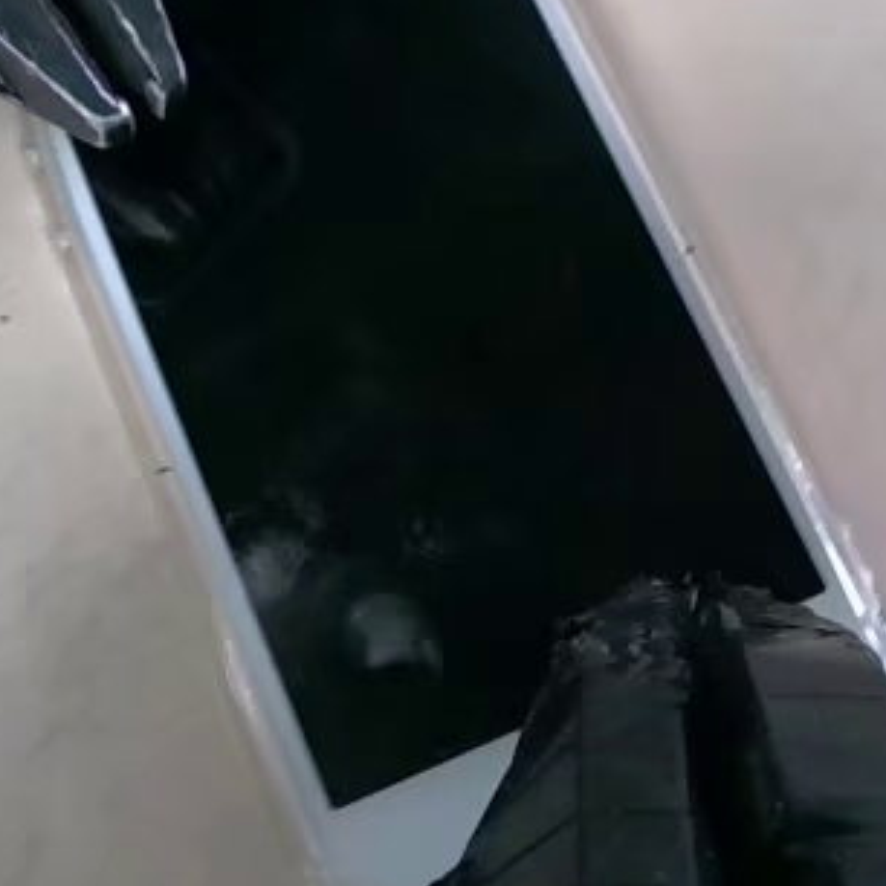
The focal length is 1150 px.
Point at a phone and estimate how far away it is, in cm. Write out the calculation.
Position in the image: (444, 389)
Edge pixels: (148, 456), (658, 194)
Size in pixels = √((658 - 148)² + (456 - 194)²) = 573 px
True size ≈ 5.5 cm
Depth = focal length · true size / size in pixels = 1150 · 5.5 / 573 = 11.0 cm
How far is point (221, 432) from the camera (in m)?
0.10
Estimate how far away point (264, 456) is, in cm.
10.3
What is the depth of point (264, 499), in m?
0.10
